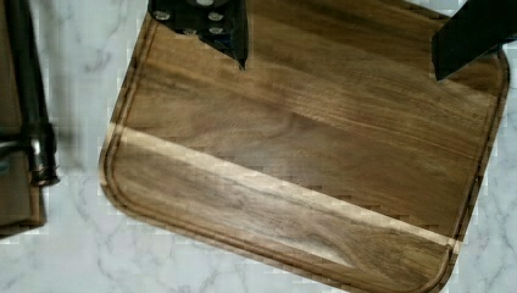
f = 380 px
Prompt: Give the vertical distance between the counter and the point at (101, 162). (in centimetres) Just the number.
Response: 2

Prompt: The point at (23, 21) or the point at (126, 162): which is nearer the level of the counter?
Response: point at (126, 162)

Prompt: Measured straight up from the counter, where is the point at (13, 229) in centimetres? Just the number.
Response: 6

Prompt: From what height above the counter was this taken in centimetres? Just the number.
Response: 41

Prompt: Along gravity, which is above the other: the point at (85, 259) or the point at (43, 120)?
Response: point at (43, 120)

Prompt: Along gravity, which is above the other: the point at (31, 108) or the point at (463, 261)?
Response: point at (31, 108)

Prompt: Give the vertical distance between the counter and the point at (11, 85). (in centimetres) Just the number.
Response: 2

